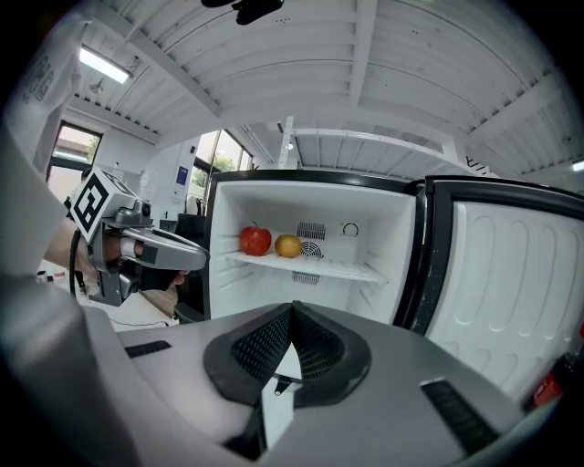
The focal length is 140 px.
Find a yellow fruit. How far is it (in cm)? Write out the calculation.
Position in the image: (287, 244)
Endpoints: (275, 246), (301, 246)
Apparent span = 301 − 275 = 26 px
Actual span ≈ 6.6 cm
Depth = focal length × actual span / apparent span = 140 × 6.6 / 26 = 35.5 cm
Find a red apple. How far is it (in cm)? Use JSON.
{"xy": [255, 239], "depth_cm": 30.8}
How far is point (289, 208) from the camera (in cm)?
43.1
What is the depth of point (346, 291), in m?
0.403
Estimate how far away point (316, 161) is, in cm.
129.9
